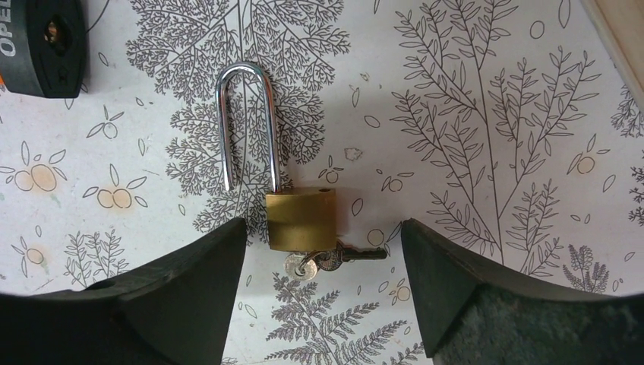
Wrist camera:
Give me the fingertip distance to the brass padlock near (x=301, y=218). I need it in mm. around 14 millimetres
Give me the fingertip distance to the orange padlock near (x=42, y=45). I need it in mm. around 125 millimetres
